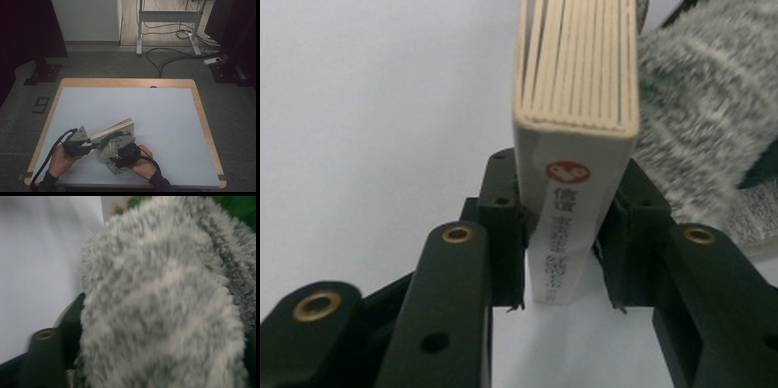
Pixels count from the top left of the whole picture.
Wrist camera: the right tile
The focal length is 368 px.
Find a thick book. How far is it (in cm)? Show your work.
Location: (574, 134)
Edge pixels: (515, 143), (635, 143)
Span in the image = 635 − 515 = 120 px
Real span ≈ 2.0 cm
Distance = focal length × real span / span in the image = 368 × 2.0 / 120 = 6.1 cm
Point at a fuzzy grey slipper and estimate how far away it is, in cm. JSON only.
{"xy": [751, 117], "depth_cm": 10.4}
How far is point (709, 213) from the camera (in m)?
0.118
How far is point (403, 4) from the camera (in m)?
0.253
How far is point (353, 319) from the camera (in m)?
0.059
